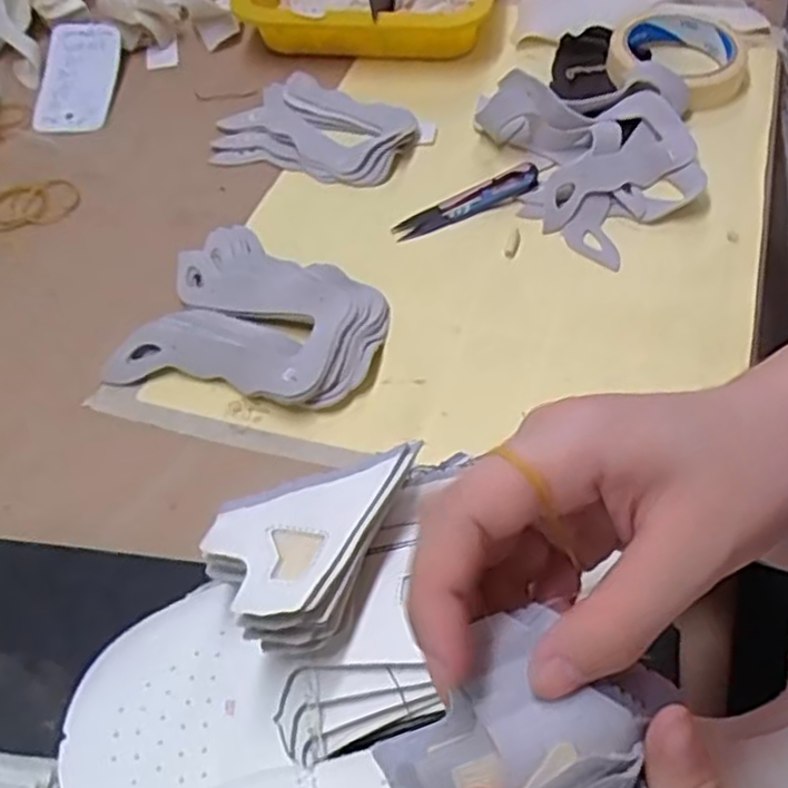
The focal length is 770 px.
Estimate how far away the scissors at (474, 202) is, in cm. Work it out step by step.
Edges: (396, 238), (539, 172)
Physical size parallel to the image plane: about 10.2 cm
Size in the image = sqrt((539 - 396)^2 + (238 - 172)^2) = 157 px
Depth = focal length * physical size / size in the image = 770 * 10.2 / 157 = 50.0 cm
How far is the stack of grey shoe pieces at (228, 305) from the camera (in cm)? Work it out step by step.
Edges: (125, 340), (372, 369)
Physical size parallel to the image plane: about 14.1 cm
Size in the image = sqrt((372 - 125)^2 + (369 - 340)^2) = 249 px
Depth = focal length * physical size / size in the image = 770 * 14.1 / 249 = 43.6 cm
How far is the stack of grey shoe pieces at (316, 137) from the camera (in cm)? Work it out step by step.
Edges: (221, 121), (404, 154)
Physical size parallel to the image plane: about 13.3 cm
Size in the image = sqrt((404 - 221)^2 + (154 - 121)^2) = 186 px
Depth = focal length * physical size / size in the image = 770 * 13.3 / 186 = 55.1 cm
